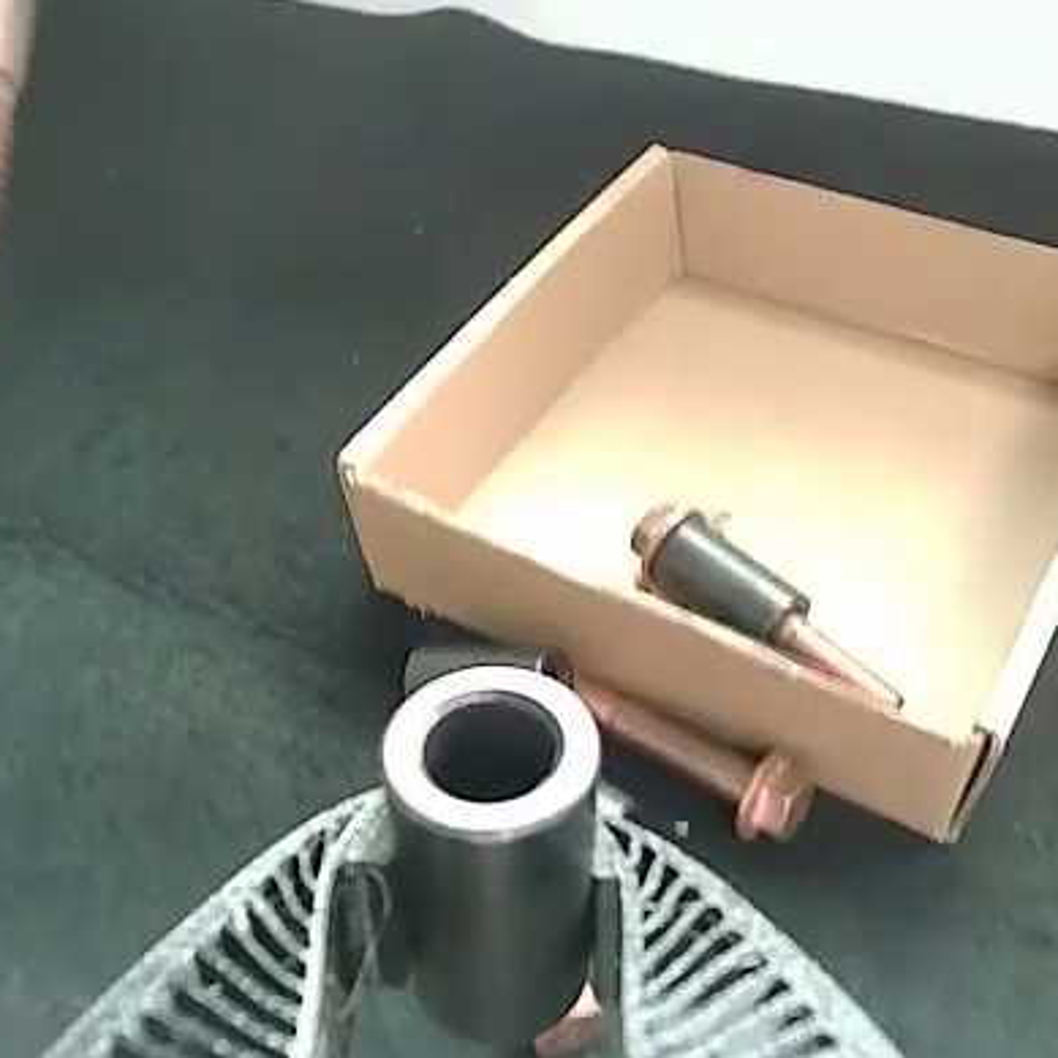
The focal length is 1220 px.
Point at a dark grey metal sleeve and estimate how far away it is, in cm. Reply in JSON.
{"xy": [490, 754], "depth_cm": 12.1}
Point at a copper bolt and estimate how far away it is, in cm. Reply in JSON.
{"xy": [768, 790], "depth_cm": 25.4}
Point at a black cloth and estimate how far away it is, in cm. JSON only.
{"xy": [31, 640], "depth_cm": 31.1}
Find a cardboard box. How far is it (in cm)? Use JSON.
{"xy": [907, 401], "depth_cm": 34.7}
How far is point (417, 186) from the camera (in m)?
0.44
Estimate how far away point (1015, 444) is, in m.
0.33
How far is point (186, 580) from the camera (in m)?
0.32
